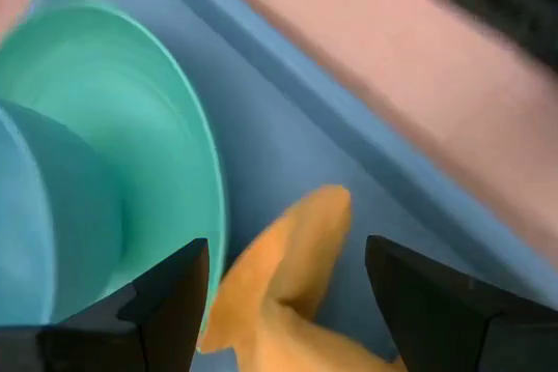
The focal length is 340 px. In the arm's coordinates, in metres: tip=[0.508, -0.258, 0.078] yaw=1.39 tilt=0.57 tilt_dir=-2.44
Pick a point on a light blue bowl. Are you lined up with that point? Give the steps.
Light blue bowl: at (5, 279)
Where the gripper would land: (301, 240)
Offset right in the image ~ -0.183 m
Offset up in the image ~ -0.035 m
Image right, in the arm's axes = (cos(yaw), sin(yaw)) = (cos(1.39), sin(1.39)) = (0.180, 0.984)
Image up, in the arm's axes = (-sin(yaw), cos(yaw)) = (-0.984, 0.180)
Move = offset right * image right + offset up * image up = -0.183 * (0.180, 0.984) + (-0.035) * (-0.984, 0.180) = (0.002, -0.186) m
Goal = tip + move = (0.508, -0.258) + (0.002, -0.186) = (0.510, -0.444) m
Length of the move = sqrt(0.002**2 + (-0.186)**2) = 0.186 m
Lined up (within 0.02 m)? 0.186 >= 0.02, so no
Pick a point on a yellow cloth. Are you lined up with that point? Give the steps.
Yellow cloth: at (249, 299)
Where the gripper would land: (301, 240)
Offset right in the image ~ -0.026 m
Offset up in the image ~ -0.028 m
Image right, in the arm's axes = (cos(yaw), sin(yaw)) = (cos(1.39), sin(1.39)) = (0.180, 0.984)
Image up, in the arm's axes = (-sin(yaw), cos(yaw)) = (-0.984, 0.180)
Move = offset right * image right + offset up * image up = -0.026 * (0.180, 0.984) + (-0.028) * (-0.984, 0.180) = (0.023, -0.031) m
Goal = tip + move = (0.508, -0.258) + (0.023, -0.031) = (0.531, -0.289) m
Length of the move = sqrt(0.023**2 + (-0.031)**2) = 0.039 m
Lined up (within 0.02 m)? 0.039 >= 0.02, so no
